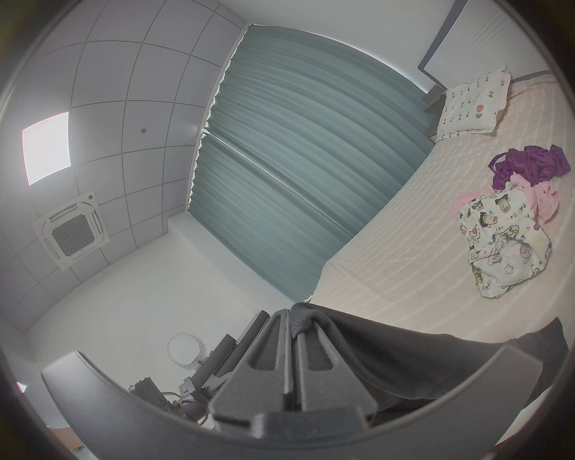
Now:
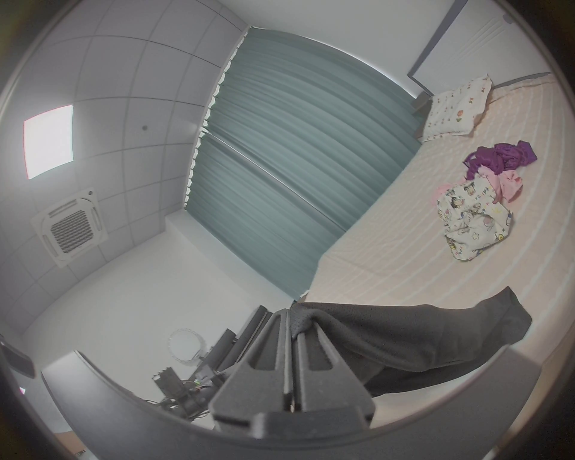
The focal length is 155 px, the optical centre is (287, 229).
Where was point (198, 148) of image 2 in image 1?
[199, 150]
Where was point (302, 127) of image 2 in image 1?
[306, 125]
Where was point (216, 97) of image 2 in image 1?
[216, 97]
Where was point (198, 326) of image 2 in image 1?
[198, 330]
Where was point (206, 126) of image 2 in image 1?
[207, 127]
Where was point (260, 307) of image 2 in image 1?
[262, 312]
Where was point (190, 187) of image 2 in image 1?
[192, 189]
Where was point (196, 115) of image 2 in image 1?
[197, 116]
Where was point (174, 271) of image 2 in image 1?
[176, 274]
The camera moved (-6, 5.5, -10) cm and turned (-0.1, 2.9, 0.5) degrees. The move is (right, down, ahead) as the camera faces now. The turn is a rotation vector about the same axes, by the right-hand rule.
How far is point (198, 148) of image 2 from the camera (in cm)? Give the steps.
In image 1: (199, 150)
Lens distortion: too large to triangulate
Estimated depth ≈ 214.6 cm
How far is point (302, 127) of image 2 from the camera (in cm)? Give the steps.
In image 1: (306, 125)
Lens distortion: too large to triangulate
Estimated depth ≈ 154.6 cm
